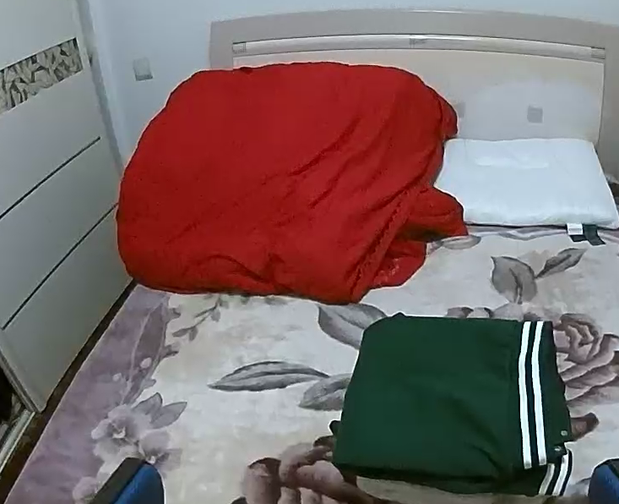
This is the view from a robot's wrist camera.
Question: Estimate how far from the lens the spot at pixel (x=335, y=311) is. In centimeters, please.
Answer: 107.3 cm

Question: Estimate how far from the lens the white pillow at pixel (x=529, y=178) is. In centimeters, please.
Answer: 131.8 cm

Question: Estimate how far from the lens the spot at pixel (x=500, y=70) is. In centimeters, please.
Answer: 139.9 cm

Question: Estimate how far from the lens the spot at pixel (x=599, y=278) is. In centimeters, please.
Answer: 106.3 cm

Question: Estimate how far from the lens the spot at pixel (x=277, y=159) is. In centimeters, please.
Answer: 118.7 cm

